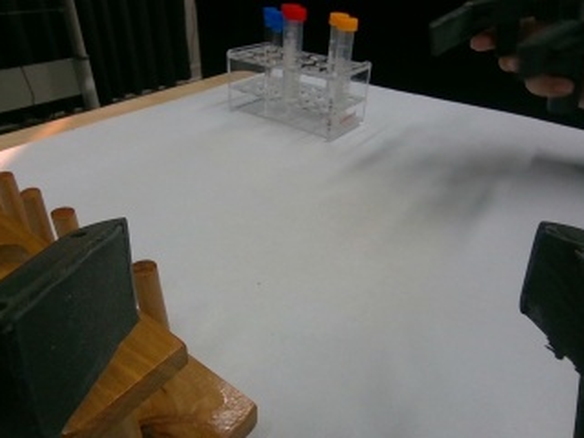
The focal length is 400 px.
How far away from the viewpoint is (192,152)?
1.337 feet

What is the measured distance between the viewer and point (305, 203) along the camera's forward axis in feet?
1.09

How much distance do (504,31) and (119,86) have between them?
2.43m

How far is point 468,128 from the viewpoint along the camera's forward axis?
0.49 meters

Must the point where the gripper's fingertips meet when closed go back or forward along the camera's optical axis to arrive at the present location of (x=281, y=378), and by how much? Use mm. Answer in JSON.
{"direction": "forward", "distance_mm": 82}

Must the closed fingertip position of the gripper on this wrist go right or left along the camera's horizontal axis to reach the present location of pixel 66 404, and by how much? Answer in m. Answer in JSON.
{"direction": "left", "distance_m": 0.046}

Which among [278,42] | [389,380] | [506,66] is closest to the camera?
[389,380]

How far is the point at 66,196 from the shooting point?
0.33m

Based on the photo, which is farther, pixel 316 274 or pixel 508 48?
pixel 508 48

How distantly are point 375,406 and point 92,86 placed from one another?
1.89 metres

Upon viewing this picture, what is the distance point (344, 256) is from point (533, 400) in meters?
0.13

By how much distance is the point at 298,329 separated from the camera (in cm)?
22.2

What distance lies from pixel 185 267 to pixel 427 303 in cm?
15.6

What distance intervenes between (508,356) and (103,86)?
2517 millimetres

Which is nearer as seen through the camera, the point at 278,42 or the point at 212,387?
the point at 212,387

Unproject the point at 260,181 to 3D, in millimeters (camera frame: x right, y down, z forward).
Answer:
(-29, -34, 362)

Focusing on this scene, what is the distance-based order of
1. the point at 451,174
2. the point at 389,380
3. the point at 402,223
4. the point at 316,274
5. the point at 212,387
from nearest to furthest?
the point at 212,387 → the point at 389,380 → the point at 316,274 → the point at 402,223 → the point at 451,174

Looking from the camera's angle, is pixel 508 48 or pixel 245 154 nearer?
pixel 508 48

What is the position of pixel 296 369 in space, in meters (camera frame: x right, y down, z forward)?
(0.002, 0.076, 0.201)

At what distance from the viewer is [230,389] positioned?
17.4 centimetres

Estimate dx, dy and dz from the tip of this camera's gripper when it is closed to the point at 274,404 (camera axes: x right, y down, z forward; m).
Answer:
(-0.017, 0.079, 0.071)

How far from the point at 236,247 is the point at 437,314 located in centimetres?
13.9

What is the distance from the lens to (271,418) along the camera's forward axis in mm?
179

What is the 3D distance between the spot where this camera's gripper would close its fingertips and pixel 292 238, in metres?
0.18

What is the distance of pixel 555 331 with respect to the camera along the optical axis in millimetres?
78

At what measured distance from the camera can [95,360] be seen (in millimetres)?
73

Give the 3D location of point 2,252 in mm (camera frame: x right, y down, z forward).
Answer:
(-103, 12, 140)
